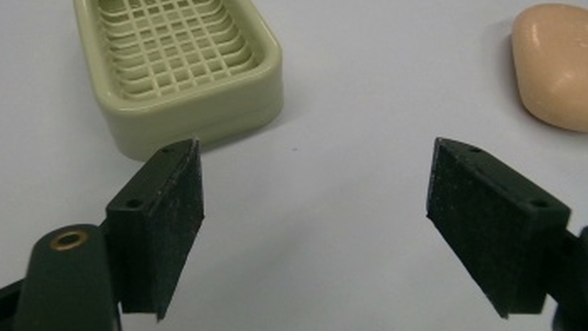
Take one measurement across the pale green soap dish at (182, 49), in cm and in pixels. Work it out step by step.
Actual span ≈ 8.3 cm
Edge pixels: (90, 70), (264, 24)
Apparent span = √((264 − 90)² + (70 − 24)²) = 180 px
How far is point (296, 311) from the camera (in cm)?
13.2
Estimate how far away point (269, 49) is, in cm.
16.9
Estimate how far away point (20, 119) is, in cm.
18.1
